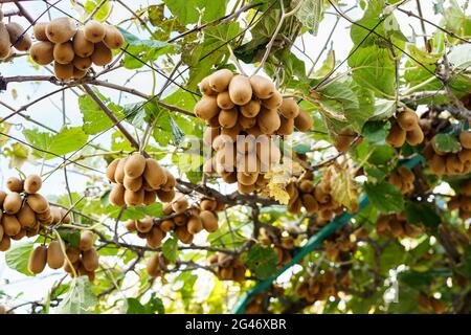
Operator: How big is the depth gap between point (421, 171) and the green leaf at (77, 297) (centimetres)? Tell me briefly.
Robot: About 79 centimeters.
Operator: Is point (418, 75) nearer the camera than the brown fuzzy kiwi at (61, 30), or is it the reverse? Tell me briefly.
Robot: That's the brown fuzzy kiwi at (61, 30).
Operator: distance from the brown fuzzy kiwi at (61, 30) to the cluster of kiwi fruit at (246, 120) (centimetres)? Tell me briefly.
Robot: It comes to 40 centimeters.
